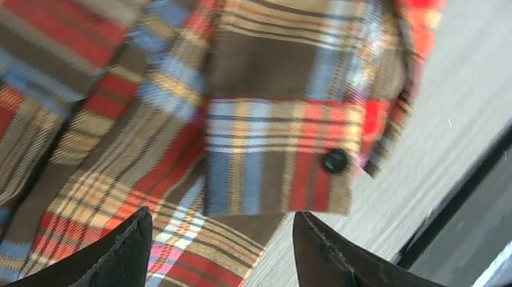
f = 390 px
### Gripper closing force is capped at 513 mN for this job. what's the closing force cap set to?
The closing force cap is 513 mN.

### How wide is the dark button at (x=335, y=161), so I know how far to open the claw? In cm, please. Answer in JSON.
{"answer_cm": 1.2}

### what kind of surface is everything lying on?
It's lying on a plain light grey surface.

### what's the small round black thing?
It's a button on the cloth.

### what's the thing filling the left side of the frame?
plaid fabric, looks like a shirt

